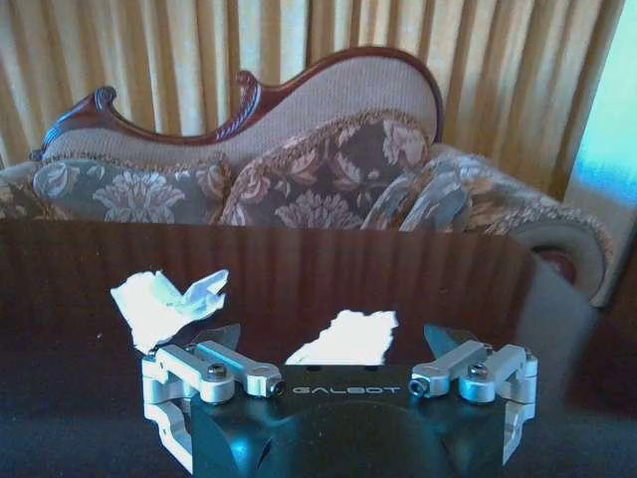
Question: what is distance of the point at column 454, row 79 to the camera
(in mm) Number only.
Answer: 2085

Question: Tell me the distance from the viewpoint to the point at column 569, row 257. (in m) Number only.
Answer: 0.892

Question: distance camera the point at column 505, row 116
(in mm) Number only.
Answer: 2142

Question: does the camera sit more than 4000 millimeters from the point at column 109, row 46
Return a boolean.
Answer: False

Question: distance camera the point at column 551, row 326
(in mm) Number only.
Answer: 350

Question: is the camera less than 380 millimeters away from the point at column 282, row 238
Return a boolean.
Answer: False

